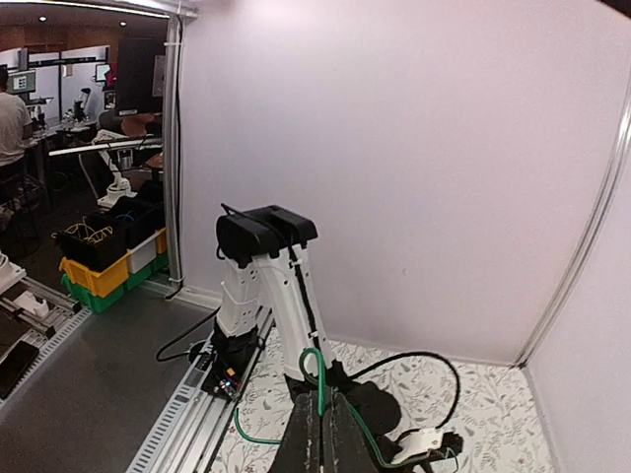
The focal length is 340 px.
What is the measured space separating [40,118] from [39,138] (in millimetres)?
336

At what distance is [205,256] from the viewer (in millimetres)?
869

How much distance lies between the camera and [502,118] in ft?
1.927

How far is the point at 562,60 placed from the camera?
1.642 ft

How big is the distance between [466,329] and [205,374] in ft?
2.178

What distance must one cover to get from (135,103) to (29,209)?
2.833 metres

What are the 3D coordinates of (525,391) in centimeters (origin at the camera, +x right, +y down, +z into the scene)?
(53.8, 40.8, 68.8)

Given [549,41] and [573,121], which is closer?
[549,41]

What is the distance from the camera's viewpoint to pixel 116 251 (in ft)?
2.318

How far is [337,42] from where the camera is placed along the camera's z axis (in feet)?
1.932

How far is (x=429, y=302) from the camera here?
0.802 metres

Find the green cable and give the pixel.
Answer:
(318, 371)

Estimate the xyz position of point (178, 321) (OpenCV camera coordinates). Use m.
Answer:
(-0.352, 0.224, 0.790)

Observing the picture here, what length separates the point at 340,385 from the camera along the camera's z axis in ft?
1.389

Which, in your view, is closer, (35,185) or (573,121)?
(573,121)

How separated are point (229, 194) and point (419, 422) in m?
0.672

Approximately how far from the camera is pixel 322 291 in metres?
0.843

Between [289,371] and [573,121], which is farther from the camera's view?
[573,121]
